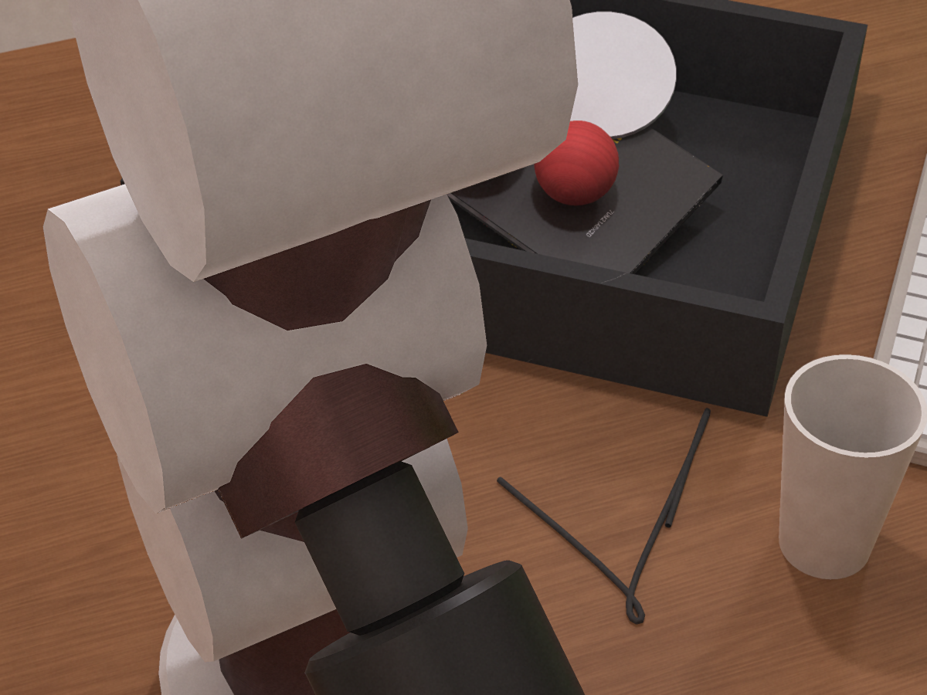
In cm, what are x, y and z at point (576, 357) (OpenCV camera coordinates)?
(6.6, 0.6, 102.7)

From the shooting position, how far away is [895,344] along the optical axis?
3.373 ft

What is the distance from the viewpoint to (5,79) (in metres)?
1.25

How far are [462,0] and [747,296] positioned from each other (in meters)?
0.62

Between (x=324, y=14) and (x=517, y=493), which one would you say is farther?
(x=517, y=493)

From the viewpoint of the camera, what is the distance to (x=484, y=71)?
50.0 centimetres

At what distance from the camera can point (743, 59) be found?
119.3cm

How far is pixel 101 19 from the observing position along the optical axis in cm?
51.0

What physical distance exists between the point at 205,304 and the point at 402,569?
0.11 metres

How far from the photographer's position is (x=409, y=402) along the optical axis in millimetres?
587

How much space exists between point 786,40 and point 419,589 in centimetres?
69.0

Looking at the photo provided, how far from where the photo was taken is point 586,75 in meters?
1.14

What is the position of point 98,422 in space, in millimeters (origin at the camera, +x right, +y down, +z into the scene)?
(-210, 43, 1008)

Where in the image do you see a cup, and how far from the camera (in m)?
(837, 482), 0.862 m

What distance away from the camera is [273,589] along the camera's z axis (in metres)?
0.72

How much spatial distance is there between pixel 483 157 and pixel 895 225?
2.187 feet

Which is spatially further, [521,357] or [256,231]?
[521,357]

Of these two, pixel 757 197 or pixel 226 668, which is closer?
pixel 226 668
